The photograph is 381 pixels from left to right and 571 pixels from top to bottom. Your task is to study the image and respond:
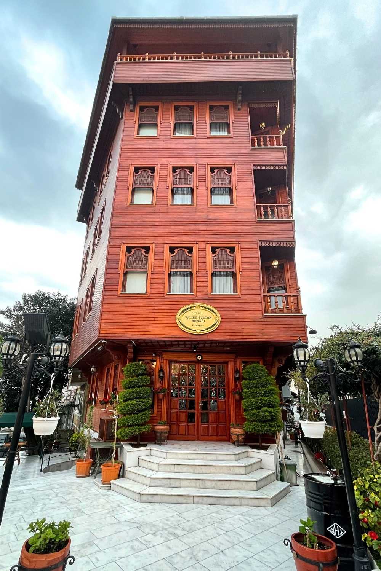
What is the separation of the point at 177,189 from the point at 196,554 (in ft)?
34.3

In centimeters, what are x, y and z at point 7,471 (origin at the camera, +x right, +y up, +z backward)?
(-224, -228, -340)

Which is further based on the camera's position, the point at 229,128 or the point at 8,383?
the point at 8,383

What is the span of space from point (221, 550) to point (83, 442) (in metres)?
7.56

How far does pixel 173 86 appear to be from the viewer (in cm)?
1201

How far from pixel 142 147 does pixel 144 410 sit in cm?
1015

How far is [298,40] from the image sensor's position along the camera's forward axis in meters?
12.9

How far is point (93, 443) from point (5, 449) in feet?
21.1

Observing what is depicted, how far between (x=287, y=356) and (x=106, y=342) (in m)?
6.12

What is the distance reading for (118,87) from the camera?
473 inches

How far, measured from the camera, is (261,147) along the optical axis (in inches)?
442

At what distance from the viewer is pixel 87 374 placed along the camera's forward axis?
15.9 meters

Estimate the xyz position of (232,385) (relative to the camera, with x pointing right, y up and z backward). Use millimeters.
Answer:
(1443, -3385, -9414)

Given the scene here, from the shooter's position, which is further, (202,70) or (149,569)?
(202,70)

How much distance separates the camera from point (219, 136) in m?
11.6

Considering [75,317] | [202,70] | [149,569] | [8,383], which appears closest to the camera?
[149,569]

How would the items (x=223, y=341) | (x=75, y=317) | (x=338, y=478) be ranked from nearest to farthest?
(x=338, y=478) < (x=223, y=341) < (x=75, y=317)

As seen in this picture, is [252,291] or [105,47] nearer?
[252,291]

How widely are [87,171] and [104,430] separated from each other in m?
14.0

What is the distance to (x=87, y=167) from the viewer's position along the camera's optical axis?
18.0 metres

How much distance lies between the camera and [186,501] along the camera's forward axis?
18.9 feet

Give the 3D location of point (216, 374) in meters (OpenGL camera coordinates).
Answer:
(0.92, -3.09, -9.67)

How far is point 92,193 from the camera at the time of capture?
17.9m
